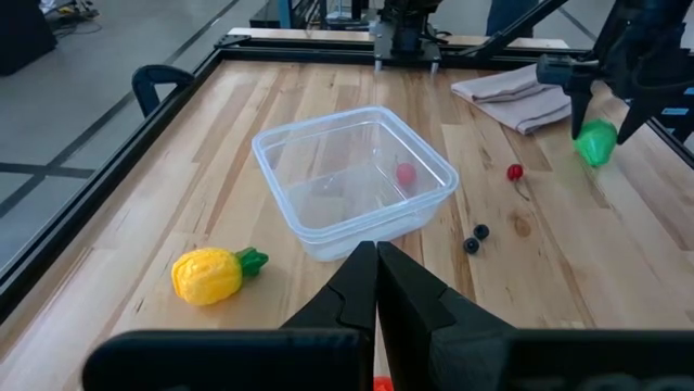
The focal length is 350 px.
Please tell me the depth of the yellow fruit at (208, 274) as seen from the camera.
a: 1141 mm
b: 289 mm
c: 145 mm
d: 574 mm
b
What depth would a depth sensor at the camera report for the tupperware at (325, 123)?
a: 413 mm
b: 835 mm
a
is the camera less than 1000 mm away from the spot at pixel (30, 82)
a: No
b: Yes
a
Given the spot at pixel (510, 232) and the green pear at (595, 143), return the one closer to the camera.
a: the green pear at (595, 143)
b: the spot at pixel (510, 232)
b
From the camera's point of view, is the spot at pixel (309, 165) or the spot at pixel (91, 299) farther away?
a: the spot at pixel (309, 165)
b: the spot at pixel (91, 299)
a
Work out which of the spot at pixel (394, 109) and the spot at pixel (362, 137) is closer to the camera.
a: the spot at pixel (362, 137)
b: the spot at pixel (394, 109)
a
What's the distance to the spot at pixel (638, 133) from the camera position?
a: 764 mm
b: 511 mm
b
